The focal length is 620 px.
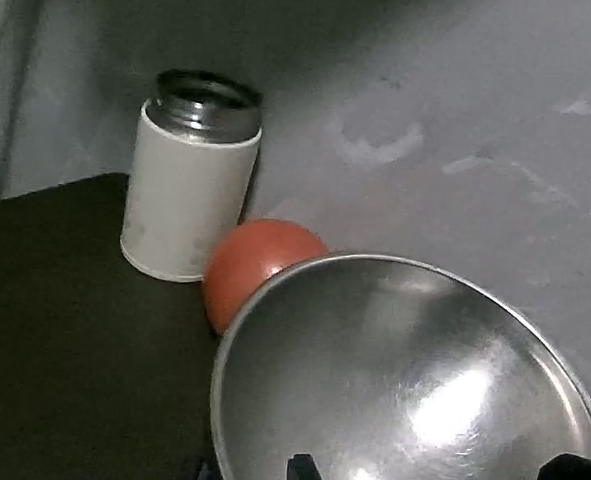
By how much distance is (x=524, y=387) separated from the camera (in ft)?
0.653

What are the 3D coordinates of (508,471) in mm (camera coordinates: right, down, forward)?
(72, 75, 187)

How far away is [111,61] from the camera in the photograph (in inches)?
16.57

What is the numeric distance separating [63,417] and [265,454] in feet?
0.430

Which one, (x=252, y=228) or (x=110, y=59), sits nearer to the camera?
(x=252, y=228)

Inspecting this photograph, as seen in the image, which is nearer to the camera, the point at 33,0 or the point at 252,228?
the point at 252,228

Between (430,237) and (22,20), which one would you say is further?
(22,20)

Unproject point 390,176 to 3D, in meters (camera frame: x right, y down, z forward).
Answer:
(0.046, -0.031, 0.297)

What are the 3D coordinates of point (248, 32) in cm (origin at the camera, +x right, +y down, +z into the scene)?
(-2.4, -11.6, 33.0)

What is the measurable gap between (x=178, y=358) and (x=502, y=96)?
0.640 feet

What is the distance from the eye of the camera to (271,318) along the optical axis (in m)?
0.174

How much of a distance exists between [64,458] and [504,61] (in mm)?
247

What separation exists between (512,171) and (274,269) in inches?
4.62

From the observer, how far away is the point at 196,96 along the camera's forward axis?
30.8 centimetres

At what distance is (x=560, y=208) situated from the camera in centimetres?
24.2

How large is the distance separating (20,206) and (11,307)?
94 millimetres

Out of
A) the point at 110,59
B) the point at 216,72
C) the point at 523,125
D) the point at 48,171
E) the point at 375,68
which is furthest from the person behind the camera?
the point at 48,171

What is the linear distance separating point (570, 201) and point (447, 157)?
0.060 meters

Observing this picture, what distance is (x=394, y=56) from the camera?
10.88 inches

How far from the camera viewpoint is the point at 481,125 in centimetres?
25.7

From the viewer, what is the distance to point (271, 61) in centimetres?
32.5

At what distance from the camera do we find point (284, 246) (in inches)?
11.61

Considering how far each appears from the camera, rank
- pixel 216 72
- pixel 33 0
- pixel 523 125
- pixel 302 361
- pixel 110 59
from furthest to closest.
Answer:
pixel 33 0, pixel 110 59, pixel 216 72, pixel 523 125, pixel 302 361
